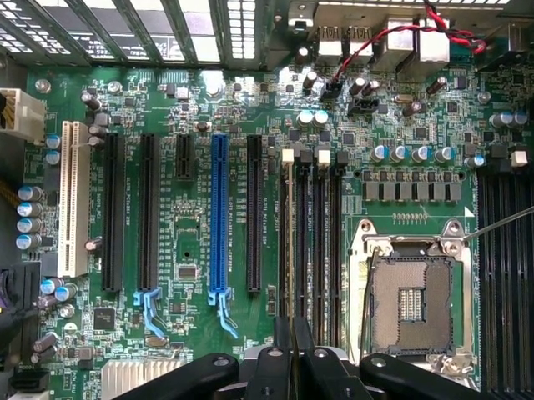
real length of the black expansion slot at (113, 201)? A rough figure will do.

Somewhere around 9 cm.

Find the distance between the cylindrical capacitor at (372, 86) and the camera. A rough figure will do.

The camera is 19 cm from the cylindrical capacitor at (372, 86).

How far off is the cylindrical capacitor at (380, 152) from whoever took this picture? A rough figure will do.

Estimated at 20 cm.

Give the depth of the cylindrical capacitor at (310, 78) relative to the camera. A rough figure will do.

About 19 cm from the camera.

